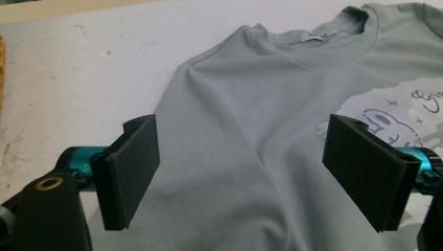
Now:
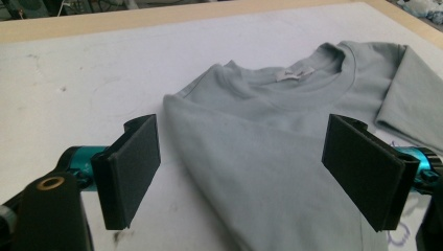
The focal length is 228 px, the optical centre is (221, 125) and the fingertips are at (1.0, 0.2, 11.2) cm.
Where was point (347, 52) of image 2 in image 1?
[370, 13]
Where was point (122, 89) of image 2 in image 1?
[159, 51]
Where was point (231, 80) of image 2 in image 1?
[257, 39]
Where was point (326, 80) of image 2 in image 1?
[349, 39]
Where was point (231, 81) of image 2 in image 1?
[257, 40]
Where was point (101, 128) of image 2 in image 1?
[144, 83]
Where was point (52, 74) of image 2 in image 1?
[97, 41]
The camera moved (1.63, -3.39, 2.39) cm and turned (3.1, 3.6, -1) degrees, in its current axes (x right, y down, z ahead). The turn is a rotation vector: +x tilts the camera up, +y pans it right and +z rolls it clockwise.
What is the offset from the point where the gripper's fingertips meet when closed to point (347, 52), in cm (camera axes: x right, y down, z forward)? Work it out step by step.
In image 1: (370, 13)
Lens distortion: small, but the point shifts too little to triangulate reliably
Depth ≈ 30.3 cm
Right of the camera ≈ 16.9 cm
Down from the camera ≈ -9.8 cm
From the fingertips = (right, down, depth) - fingertips = (16.9, -9.8, 30.3) - (1.0, 0.2, 11.2) = (15.9, -10.0, 19.1) cm
Between the fingers? no
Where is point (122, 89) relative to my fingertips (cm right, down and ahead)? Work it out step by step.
In image 1: (159, 51)
Lens distortion: small
Without the rotation = (159, 51) rotated by (-3.1, -3.6, 1) degrees = (146, 62)
Disparity in y = 62 - 89 = -27 px
Pixels from centre = 62 - 125 = -63 px
Depth = (focal length × move down - pixels from centre × move ahead) / disparity = (228 × (-3.39) - (-63) × 2.39) / (-27) = (-772.92 - (-150.57)) / (-27) = -622.35 / (-27) = 23.1 cm
Right of the camera = (x - centre x) × depth / focal length = (122 - 221) × 23.1 / 228 = -10.0 cm
Down from the camera = (y - centre y) × depth / focal length = (89 - 125) × 23.1 / 228 = -3.6 cm
From the fingertips = (right, down, depth) - fingertips = (-10.0, -3.6, 23.1) - (1.0, 0.2, 11.2) = (-11.0, -3.8, 11.9) cm
Between the fingers? no
